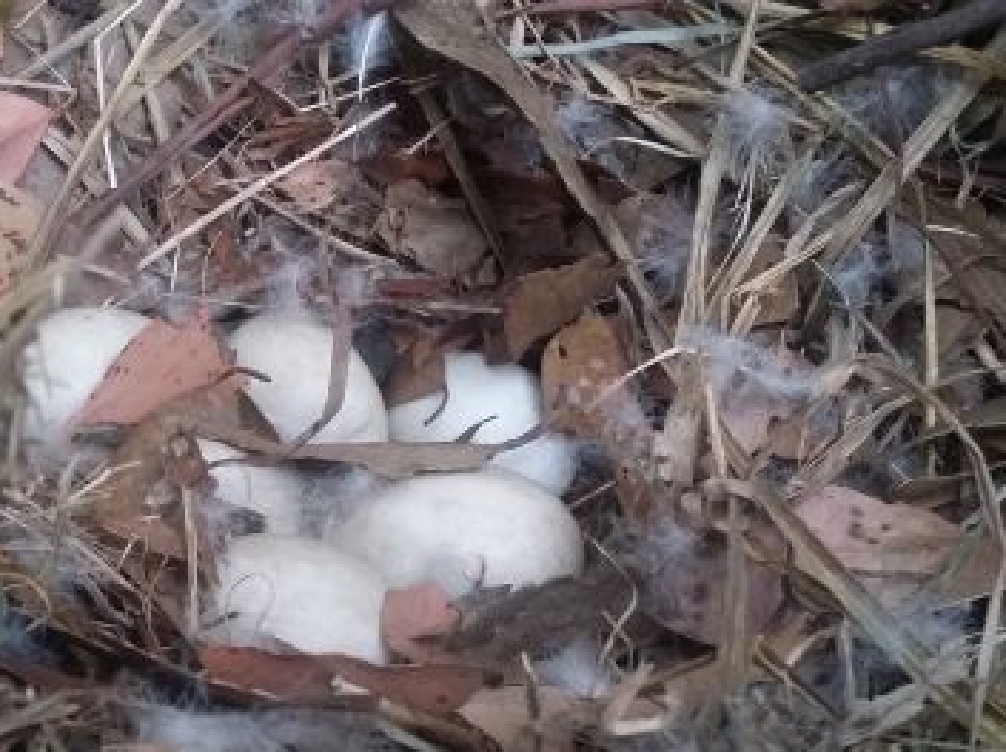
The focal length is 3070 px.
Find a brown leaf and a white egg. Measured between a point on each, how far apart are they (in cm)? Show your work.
Brown leaf: pixel (349, 670), depth: about 65.3 cm
White egg: pixel (463, 531), depth: about 69.2 cm
Offset in the image plane: about 3.9 cm
Depth offset = 69.2 - 65.3 = 3.9 cm
Distance = sqrt(offset in the image plane^2 + depth offset^2) = sqrt(3.9^2 + 3.9^2) = 5.5 cm
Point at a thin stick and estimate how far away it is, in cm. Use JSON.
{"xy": [257, 189], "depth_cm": 76.6}
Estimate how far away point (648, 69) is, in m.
0.790
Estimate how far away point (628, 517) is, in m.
0.712
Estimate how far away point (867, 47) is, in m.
0.769
